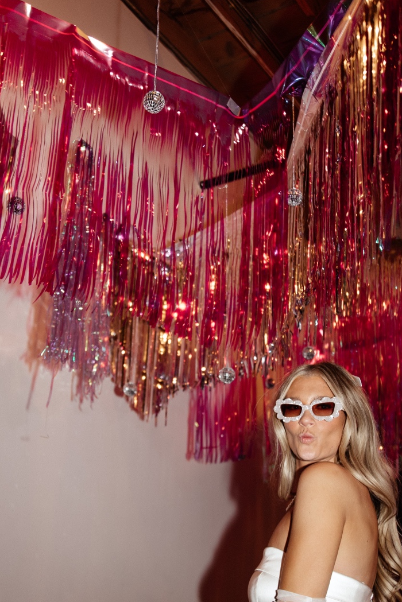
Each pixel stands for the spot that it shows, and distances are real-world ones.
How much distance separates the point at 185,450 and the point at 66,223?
1.62 metres

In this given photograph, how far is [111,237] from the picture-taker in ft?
6.90

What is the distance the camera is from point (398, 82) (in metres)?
1.71

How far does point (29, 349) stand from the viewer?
2.58m

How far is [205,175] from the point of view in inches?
82.4

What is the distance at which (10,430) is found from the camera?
2439 mm

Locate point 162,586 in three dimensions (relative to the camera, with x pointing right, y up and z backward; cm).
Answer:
(-17, -126, -289)

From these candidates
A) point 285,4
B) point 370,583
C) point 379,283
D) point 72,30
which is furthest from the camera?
point 285,4

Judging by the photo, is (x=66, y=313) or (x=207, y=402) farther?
(x=207, y=402)

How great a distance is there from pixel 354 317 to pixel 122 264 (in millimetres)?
1356

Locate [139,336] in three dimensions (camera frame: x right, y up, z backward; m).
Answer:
(-0.25, -0.15, -2.79)

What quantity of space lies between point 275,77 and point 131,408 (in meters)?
1.55

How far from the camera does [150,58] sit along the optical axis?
3660 mm

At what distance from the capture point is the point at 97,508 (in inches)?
107

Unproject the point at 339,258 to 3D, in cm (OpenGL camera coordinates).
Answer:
(46, 14, -227)

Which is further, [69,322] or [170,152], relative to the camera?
[69,322]

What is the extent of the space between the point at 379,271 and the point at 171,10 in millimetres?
1871

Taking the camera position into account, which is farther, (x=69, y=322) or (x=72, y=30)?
(x=69, y=322)

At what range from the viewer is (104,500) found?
2745 millimetres

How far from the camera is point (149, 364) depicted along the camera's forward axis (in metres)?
2.81

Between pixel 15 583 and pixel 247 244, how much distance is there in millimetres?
1403

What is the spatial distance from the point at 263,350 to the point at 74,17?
69.5 inches

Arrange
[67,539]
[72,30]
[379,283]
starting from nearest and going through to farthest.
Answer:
[72,30] → [67,539] → [379,283]
